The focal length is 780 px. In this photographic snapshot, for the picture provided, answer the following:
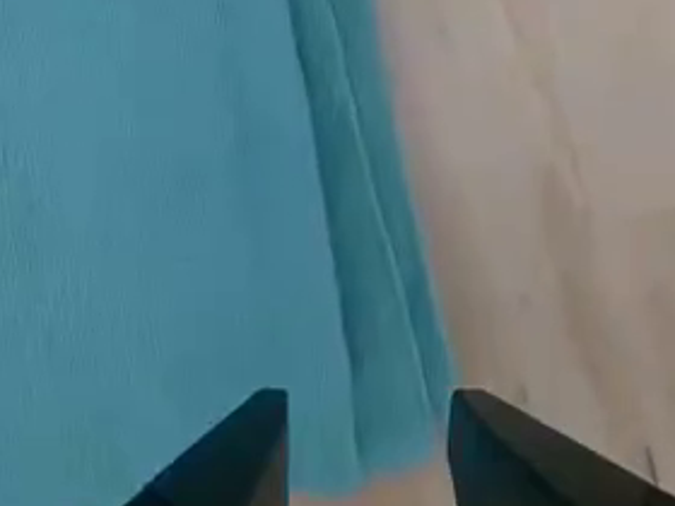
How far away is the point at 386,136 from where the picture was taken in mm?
152

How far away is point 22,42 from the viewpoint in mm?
155

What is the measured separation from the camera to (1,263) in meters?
0.156

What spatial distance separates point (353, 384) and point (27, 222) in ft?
0.241

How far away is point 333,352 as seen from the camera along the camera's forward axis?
0.153 meters

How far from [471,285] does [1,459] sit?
102 mm

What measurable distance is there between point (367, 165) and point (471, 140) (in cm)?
2.0

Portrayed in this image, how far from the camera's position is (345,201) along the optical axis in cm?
15.2

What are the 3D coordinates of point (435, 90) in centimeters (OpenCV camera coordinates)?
(1.8, -3.1, 15.2)

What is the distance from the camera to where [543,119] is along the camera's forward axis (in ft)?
0.495

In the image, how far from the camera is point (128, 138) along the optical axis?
15.4 centimetres

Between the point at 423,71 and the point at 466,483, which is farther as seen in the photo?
the point at 423,71

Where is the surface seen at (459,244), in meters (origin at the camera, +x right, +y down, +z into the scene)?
(0.023, -0.001, 0.152)

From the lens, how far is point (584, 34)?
0.151 meters

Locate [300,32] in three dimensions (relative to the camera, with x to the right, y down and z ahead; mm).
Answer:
(-7, -43, 152)

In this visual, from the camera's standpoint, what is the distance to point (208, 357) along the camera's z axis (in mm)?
154

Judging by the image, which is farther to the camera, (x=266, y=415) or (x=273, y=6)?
(x=273, y=6)

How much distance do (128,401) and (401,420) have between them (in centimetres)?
5.5

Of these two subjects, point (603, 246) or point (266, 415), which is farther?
point (603, 246)

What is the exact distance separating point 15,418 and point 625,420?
121mm

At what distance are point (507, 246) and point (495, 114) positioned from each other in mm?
25
